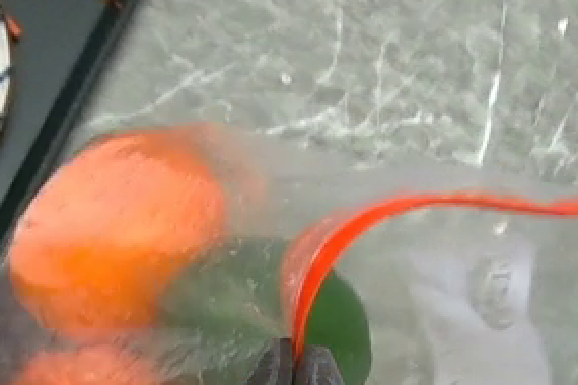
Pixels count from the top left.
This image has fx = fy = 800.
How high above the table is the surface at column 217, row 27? ~0.000 metres.
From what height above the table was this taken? ~0.422 metres.
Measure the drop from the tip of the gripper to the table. ~0.284 metres.
